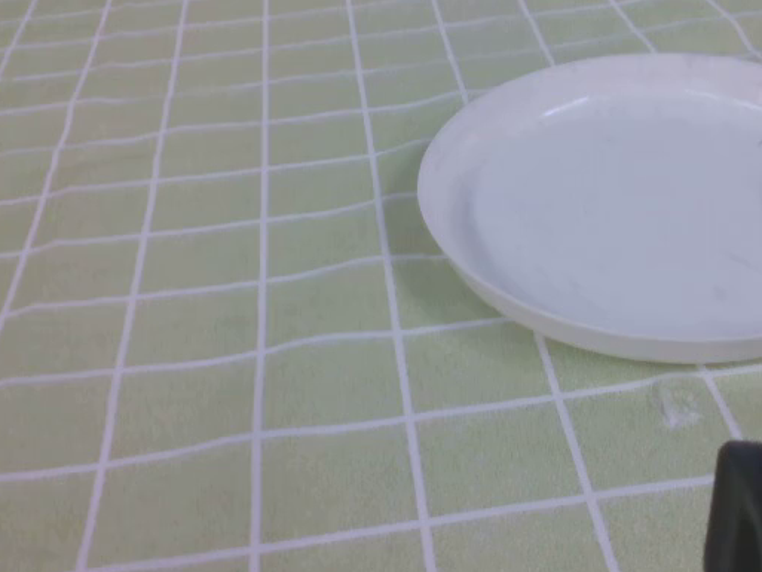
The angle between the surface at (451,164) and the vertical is 52°.
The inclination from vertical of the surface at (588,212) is 89°.
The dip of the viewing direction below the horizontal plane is 39°.
